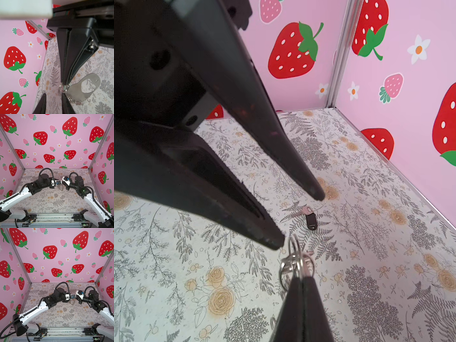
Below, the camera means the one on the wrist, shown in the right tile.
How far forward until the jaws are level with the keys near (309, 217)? It's 0.320 m.
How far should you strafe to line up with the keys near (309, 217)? About 0.018 m right, I think.
